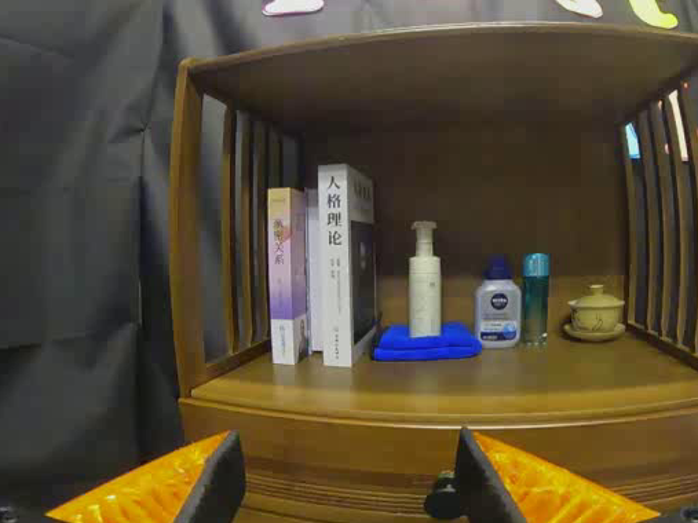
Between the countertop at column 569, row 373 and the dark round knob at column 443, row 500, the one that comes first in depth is the dark round knob.
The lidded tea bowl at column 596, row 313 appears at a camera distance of 53.9 cm.
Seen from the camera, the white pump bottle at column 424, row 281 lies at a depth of 60.2 cm.
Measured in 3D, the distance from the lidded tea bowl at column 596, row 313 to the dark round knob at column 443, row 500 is 36.7 cm.
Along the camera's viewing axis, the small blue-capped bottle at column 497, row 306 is 56.8 cm out.
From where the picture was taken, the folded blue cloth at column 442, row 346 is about 54.2 cm away.
